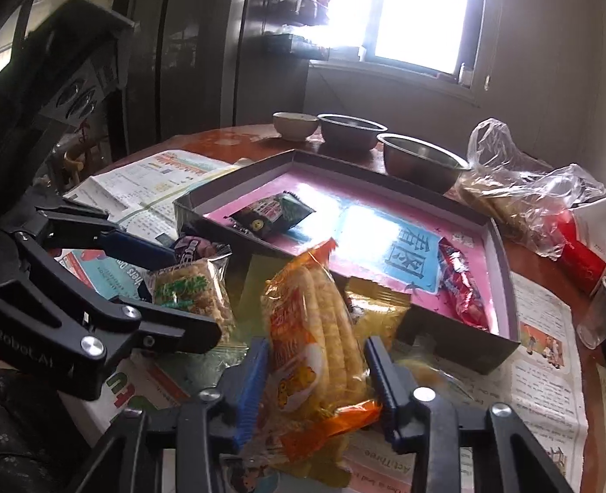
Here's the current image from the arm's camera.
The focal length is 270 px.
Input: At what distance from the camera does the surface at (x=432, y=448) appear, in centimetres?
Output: The camera is 4.5cm from the surface at (x=432, y=448).
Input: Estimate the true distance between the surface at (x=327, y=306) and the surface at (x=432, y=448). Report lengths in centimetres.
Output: Best guess: 7.8cm.
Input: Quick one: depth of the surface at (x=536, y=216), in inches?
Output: Depth: 11.0in.
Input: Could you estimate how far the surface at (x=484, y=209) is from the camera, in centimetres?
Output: Depth: 36.4cm.
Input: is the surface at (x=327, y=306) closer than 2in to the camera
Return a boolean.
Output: false
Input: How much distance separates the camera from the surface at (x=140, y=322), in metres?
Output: The depth is 0.086m.
